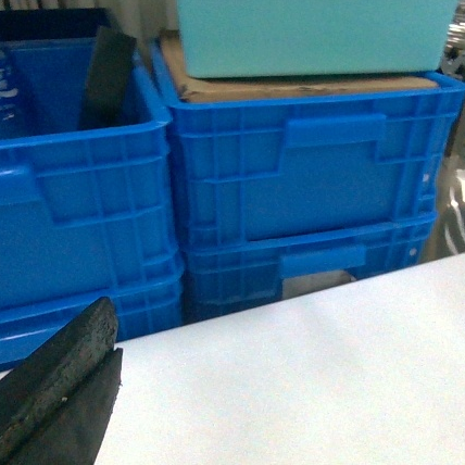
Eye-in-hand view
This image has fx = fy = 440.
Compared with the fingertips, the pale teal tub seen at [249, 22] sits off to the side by 0.017m left.
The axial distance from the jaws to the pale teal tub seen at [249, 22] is 0.404m.
